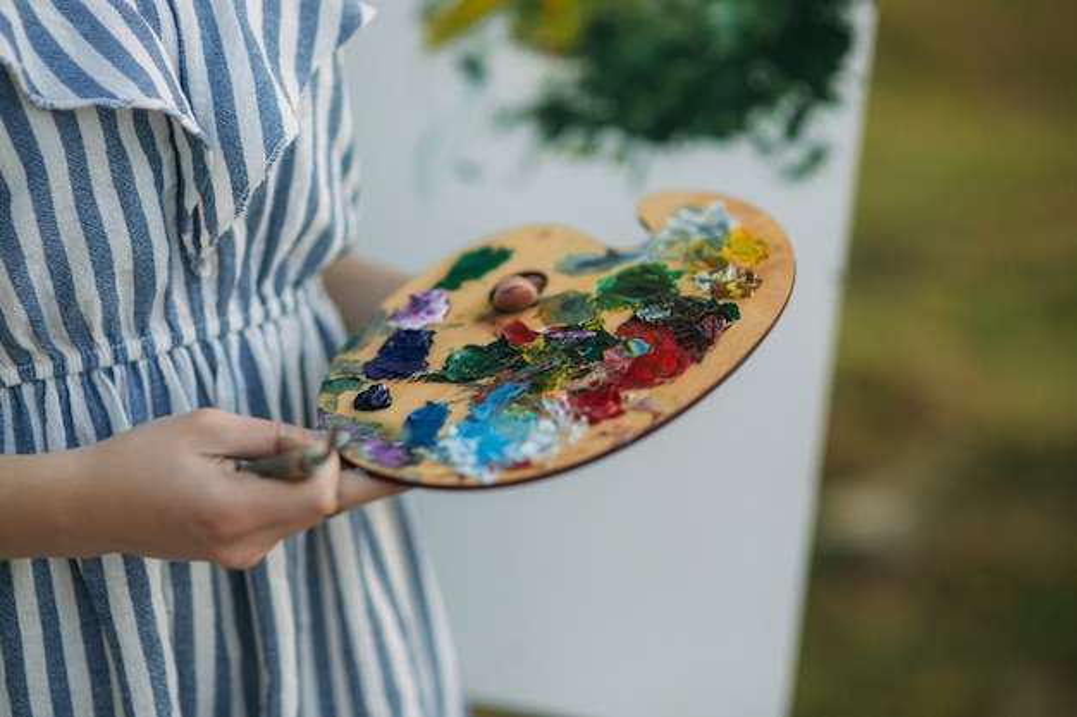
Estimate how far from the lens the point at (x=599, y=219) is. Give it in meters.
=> 1.210 meters
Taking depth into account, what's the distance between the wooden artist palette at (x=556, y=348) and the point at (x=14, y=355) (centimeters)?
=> 28.5 centimeters
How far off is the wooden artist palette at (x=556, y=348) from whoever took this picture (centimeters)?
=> 86.4 centimeters
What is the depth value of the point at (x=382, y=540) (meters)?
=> 1.012 meters
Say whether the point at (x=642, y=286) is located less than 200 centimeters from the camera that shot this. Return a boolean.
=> true
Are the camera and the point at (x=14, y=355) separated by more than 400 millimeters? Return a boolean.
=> true
